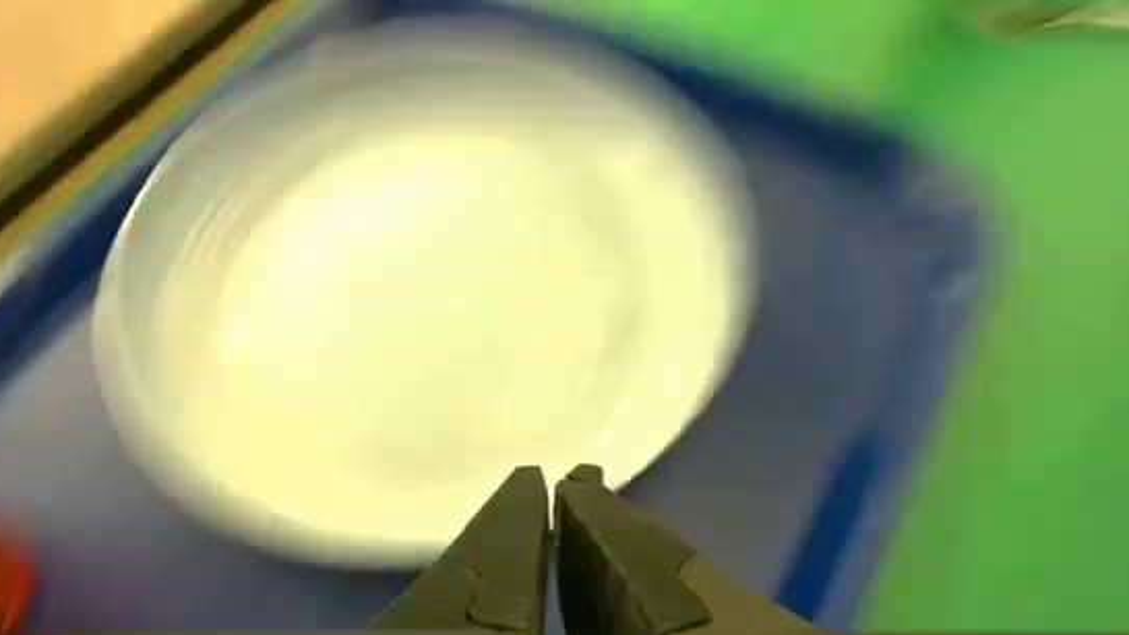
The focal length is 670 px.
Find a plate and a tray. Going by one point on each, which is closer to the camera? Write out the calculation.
Plate: at (424, 298), depth ≈ 29.1 cm
Tray: at (774, 485), depth ≈ 25.4 cm
Depths: 25.4 < 29.1
Closer to the camera: tray
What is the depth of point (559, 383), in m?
0.269
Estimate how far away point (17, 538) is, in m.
0.257
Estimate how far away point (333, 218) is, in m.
0.306
